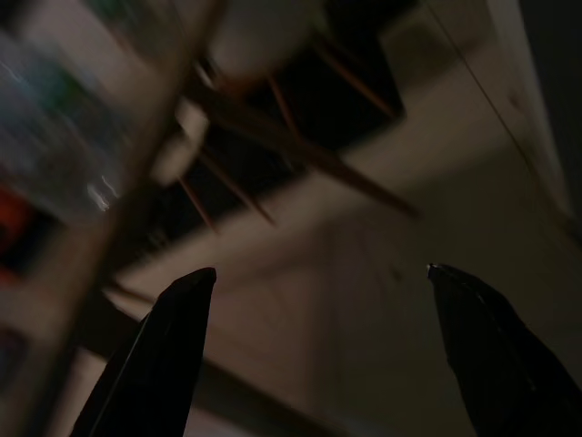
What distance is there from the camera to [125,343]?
74 millimetres

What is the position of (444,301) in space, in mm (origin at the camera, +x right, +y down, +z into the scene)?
(42, 24, 100)

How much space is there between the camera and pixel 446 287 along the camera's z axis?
100mm

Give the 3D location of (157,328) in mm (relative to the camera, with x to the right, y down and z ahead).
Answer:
(-28, 24, 77)

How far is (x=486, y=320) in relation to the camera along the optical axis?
8.2cm

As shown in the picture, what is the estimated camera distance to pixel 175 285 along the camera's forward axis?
0.303 feet

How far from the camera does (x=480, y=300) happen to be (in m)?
0.084

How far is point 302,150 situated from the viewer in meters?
0.793

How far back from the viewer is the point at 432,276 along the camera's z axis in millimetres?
110

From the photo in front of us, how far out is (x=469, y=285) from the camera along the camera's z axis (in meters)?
0.090

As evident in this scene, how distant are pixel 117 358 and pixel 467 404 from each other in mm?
79

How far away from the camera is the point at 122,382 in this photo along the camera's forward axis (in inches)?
2.66

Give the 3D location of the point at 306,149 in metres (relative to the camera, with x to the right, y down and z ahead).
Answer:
(0.034, -0.139, 0.798)
